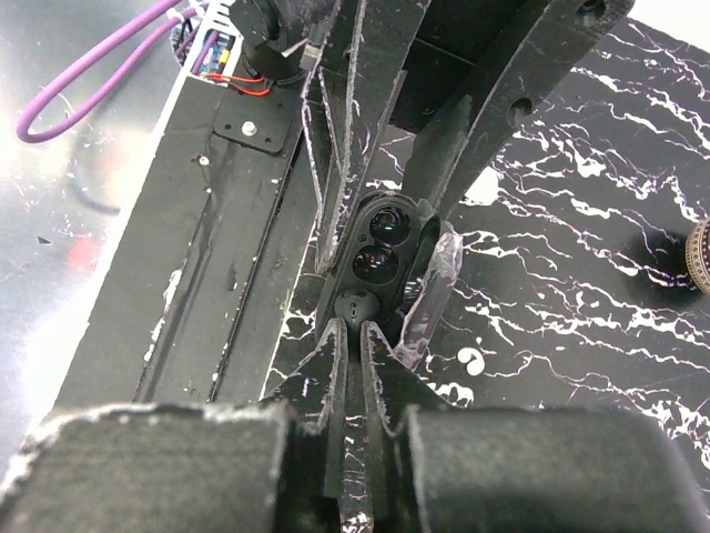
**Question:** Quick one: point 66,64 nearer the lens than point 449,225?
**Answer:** Nope.

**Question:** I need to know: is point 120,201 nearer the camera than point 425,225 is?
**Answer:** Nope.

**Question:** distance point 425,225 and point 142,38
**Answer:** About 42.1 centimeters.

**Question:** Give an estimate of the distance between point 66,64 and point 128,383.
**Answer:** About 30.6 centimeters.

